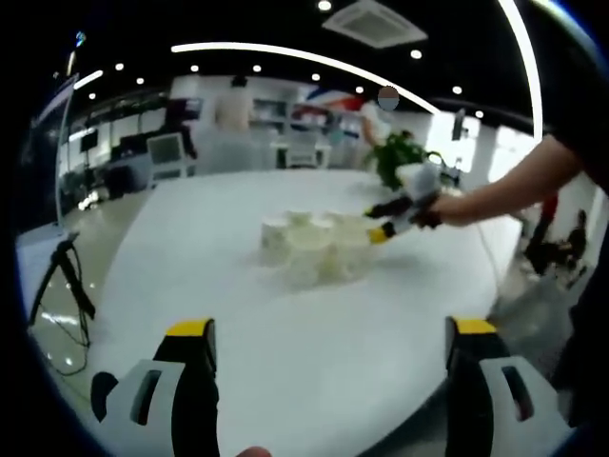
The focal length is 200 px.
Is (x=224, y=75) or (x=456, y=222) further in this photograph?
(x=224, y=75)

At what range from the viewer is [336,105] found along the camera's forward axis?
16.136 ft

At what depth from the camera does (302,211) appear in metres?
0.419

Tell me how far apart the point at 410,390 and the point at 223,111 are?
2607 mm

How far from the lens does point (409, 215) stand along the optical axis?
364mm

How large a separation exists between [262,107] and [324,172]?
4.256 metres

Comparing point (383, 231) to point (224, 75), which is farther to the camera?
point (224, 75)

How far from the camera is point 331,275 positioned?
14.47 inches

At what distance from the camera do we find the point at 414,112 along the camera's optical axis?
4.862 meters

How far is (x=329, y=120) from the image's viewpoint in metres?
4.947

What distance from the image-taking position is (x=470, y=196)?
0.308 m

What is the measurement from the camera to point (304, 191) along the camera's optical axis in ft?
2.705

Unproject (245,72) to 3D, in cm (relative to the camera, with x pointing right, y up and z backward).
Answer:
(-194.3, 392.0, -348.5)

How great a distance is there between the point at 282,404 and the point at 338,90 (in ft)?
20.611

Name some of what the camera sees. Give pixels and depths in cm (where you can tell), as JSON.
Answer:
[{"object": "tripod", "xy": [64, 258]}, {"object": "green plant", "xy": [395, 156], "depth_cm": 76.1}]

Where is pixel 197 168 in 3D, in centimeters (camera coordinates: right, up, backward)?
(-73.6, 37.3, -95.2)

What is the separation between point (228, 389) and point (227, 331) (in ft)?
0.290

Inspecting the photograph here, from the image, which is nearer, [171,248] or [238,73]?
[171,248]
